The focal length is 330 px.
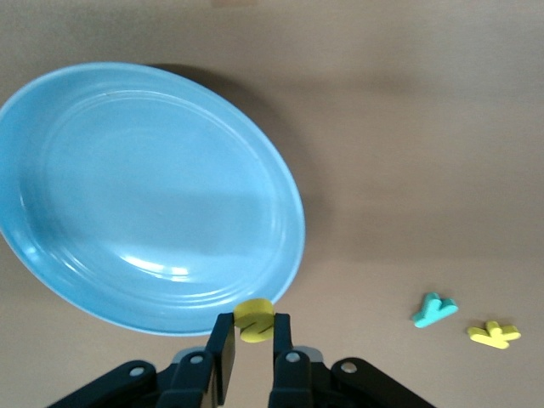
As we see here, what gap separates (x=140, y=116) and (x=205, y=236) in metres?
0.090

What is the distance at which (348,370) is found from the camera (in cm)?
10.7

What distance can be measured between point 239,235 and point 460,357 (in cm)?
23.1

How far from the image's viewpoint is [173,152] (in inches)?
8.07

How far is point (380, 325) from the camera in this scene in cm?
27.8

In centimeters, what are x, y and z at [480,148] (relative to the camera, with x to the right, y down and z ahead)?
(12.4, -3.6, 19.6)

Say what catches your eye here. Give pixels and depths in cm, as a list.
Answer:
- blue plate [128, 221]: 23.3 cm

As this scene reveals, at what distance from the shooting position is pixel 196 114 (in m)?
0.190

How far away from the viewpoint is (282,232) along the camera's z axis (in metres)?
0.219

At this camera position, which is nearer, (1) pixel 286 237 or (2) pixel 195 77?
(2) pixel 195 77

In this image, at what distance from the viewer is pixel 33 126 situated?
18.8cm

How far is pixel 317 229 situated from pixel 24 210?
0.197 meters

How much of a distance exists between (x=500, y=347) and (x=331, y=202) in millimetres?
198

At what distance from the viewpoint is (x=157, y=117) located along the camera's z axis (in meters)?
0.193

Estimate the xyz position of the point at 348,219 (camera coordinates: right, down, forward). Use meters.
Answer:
(0.051, 0.008, 0.227)

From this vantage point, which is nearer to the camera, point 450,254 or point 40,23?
point 40,23

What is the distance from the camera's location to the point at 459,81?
178 millimetres
